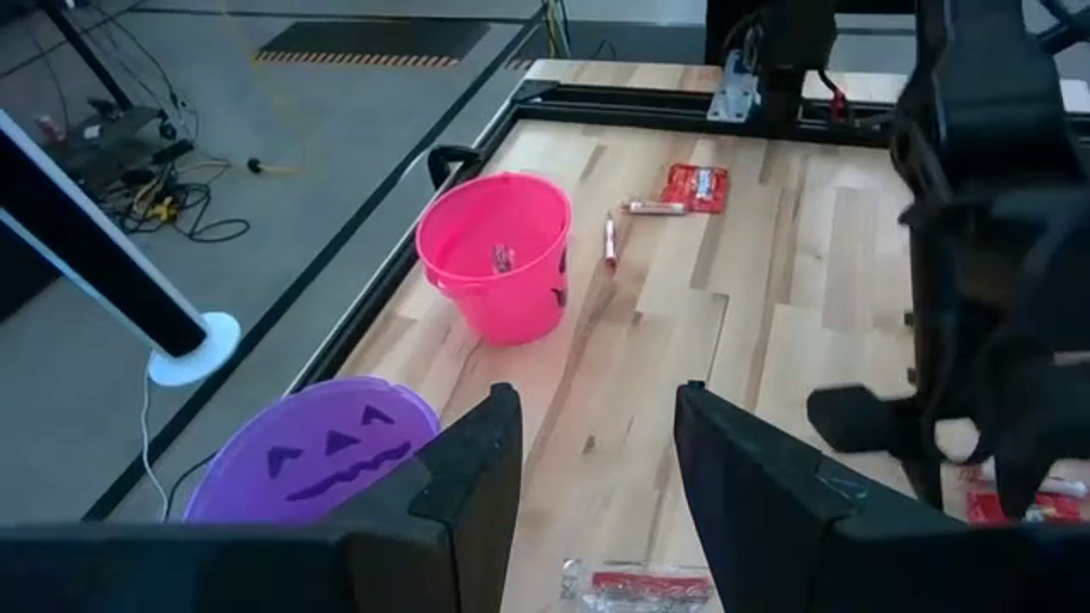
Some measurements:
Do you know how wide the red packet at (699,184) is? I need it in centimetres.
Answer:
7.1 centimetres
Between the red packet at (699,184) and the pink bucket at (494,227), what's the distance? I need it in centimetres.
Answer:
26.3 centimetres
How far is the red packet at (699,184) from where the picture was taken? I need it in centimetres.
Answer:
67.3 centimetres
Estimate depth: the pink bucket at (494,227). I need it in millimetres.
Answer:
589 millimetres
